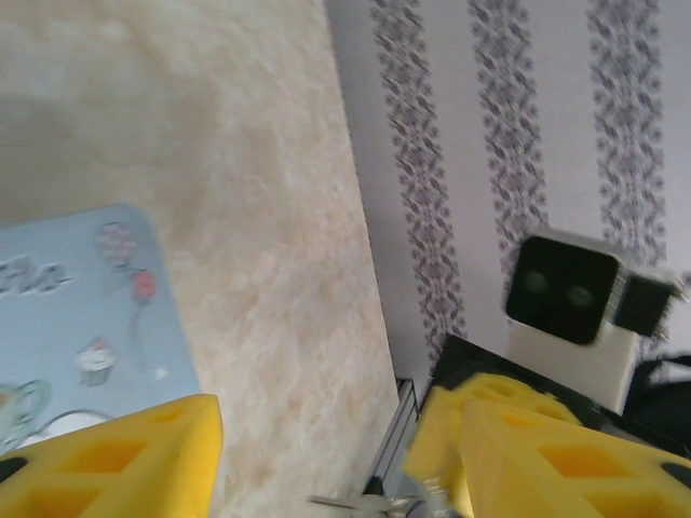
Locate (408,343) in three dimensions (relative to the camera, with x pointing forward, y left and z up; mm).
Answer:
(723, -120, -138)

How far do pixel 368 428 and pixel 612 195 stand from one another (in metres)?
0.443

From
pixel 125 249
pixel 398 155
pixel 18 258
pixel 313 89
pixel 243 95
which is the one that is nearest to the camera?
pixel 18 258

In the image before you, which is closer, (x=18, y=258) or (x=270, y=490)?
(x=18, y=258)

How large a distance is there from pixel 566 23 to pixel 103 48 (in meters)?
0.532

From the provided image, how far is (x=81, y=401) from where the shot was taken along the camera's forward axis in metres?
0.143

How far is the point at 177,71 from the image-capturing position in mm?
301

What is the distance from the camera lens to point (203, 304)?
0.304 metres

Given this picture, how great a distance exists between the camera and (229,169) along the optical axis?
345 mm

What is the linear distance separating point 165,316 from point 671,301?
202mm

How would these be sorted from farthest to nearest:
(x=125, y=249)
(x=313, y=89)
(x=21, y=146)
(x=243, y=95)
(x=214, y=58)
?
(x=313, y=89), (x=243, y=95), (x=214, y=58), (x=21, y=146), (x=125, y=249)

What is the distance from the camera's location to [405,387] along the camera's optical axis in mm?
720

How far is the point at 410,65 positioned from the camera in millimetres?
605

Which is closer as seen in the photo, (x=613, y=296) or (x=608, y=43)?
(x=613, y=296)

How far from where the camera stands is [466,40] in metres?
0.569

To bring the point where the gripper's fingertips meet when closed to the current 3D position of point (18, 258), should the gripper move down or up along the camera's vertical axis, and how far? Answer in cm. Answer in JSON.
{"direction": "up", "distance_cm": 3.6}

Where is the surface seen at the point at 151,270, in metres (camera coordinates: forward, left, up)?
(0.174, 0.077, -0.003)

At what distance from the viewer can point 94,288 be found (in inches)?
5.92

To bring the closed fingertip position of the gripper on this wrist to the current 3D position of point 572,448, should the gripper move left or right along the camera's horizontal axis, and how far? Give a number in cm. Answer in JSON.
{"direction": "right", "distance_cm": 3.9}

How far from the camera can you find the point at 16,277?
128 mm

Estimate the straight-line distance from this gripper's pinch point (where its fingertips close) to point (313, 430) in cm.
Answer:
36.0

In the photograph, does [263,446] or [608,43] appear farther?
[608,43]

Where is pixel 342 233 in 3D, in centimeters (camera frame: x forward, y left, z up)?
(53.6, -0.6, 3.6)

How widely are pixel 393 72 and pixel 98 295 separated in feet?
1.877

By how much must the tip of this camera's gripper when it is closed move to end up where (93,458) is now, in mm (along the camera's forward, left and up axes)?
(-25, 41, 2)

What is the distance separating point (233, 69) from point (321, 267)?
0.216 meters
